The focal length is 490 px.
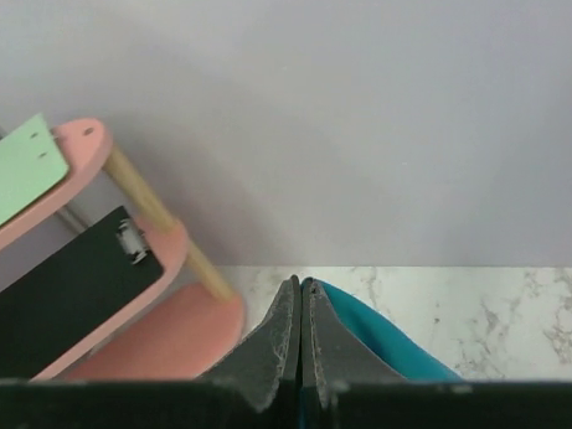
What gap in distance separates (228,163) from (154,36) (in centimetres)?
18.6

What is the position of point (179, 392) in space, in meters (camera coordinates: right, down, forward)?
(-0.007, 0.012, 0.034)

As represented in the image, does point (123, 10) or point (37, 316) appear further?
point (37, 316)

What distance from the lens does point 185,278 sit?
0.881 m

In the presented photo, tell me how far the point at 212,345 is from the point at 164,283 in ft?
0.522

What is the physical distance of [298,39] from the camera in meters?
0.488

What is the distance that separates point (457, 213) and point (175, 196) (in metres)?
0.418

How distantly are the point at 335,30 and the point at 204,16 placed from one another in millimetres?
140

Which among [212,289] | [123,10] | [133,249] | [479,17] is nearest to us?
[479,17]

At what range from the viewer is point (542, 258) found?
0.603 metres

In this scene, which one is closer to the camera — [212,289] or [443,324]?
[443,324]

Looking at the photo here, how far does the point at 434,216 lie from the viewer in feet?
2.007

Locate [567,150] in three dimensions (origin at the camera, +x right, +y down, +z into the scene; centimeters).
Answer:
(28.8, -6.5, 48.0)

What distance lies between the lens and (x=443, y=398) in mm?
32

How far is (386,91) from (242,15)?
16.4cm

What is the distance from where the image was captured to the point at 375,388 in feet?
0.109

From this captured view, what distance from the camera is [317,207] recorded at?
673 mm

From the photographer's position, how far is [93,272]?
0.664 m

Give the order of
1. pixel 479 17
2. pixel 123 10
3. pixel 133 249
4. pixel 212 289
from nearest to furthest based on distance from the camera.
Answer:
pixel 479 17 → pixel 123 10 → pixel 133 249 → pixel 212 289

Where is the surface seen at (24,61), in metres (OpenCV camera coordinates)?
(-0.336, -0.197, 0.639)

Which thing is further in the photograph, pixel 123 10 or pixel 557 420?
pixel 123 10

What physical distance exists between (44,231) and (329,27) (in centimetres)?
62.3

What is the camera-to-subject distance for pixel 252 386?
74 millimetres
